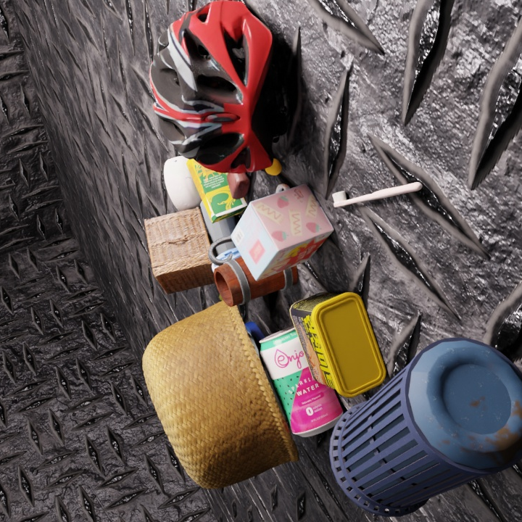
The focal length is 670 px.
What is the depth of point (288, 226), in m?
0.856
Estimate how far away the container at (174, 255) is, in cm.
128.7
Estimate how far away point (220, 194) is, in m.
1.115
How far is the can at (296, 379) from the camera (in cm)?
106.9
